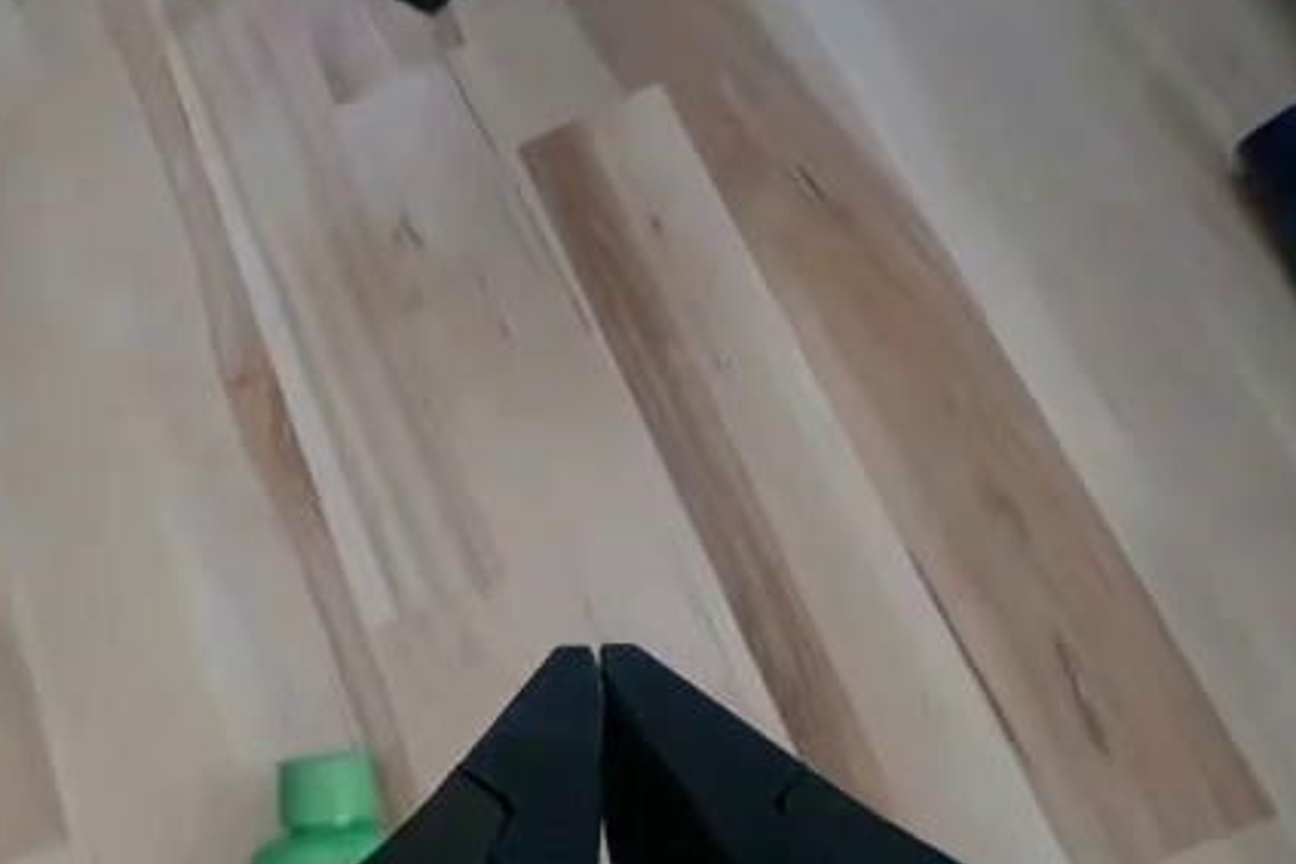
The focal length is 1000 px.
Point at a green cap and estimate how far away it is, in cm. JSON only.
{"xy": [329, 798], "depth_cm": 23.3}
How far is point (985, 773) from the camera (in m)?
0.22
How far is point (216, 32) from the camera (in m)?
0.31
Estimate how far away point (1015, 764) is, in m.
0.22
